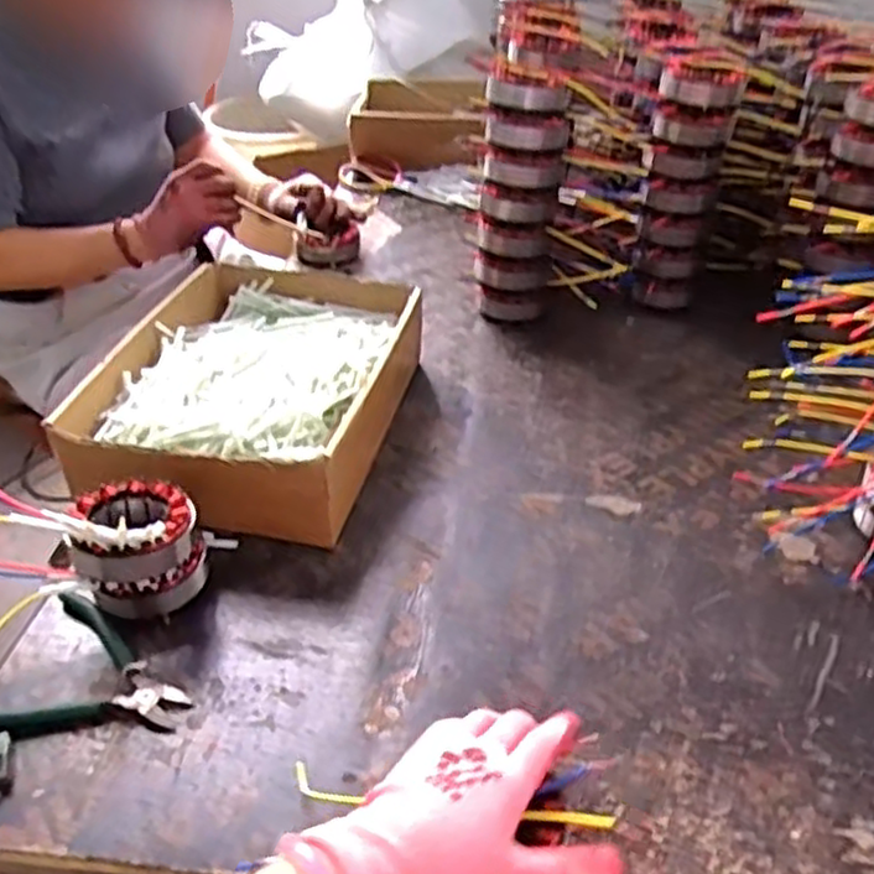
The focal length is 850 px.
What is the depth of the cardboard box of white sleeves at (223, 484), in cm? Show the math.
Opposite edges: (54, 412), (399, 410)
Actual span ≈ 32.7 cm
Apparent span = √((399 - 54)² + (412 - 410)²) = 345 px
Depth = focal length · actual span / apparent span = 850 · 32.7 / 345 = 80.6 cm
